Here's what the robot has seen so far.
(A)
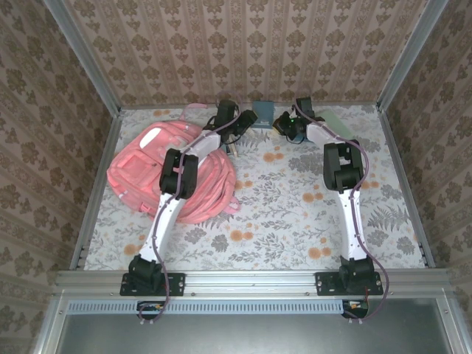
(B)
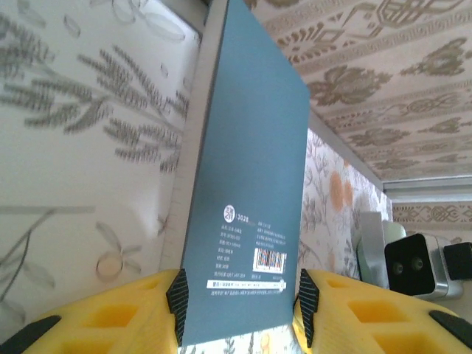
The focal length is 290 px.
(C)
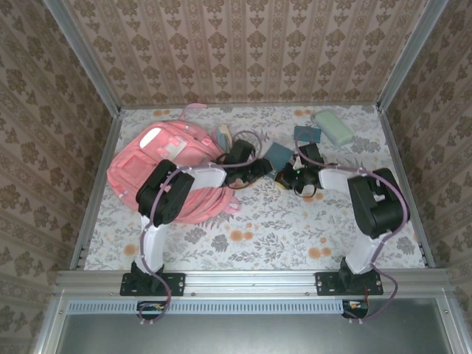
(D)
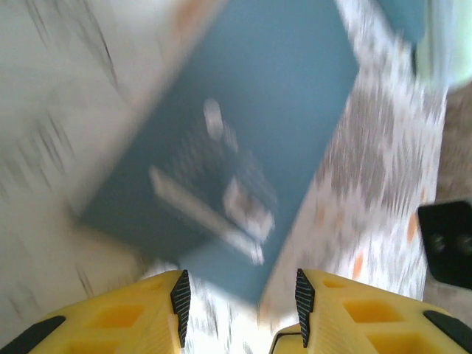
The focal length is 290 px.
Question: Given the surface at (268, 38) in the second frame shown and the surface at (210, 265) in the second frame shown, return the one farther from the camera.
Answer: Probably the surface at (268, 38) in the second frame shown.

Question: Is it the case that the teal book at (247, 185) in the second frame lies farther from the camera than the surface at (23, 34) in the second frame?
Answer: yes

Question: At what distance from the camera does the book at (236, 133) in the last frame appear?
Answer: Depth: 4.8in.

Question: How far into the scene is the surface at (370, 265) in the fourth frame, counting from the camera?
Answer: It's about 10.6in away.

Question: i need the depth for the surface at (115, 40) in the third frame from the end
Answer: About 3.8in.

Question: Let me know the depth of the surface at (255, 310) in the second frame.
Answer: 5.1in or so.

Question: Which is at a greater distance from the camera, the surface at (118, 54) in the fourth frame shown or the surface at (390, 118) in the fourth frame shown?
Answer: It would be the surface at (390, 118) in the fourth frame shown.

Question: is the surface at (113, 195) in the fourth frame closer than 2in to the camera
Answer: no

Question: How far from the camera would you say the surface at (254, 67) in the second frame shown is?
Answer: Depth: 5.6in.

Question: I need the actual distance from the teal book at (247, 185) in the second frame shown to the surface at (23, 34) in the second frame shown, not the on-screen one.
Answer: Looks like 3.6in.

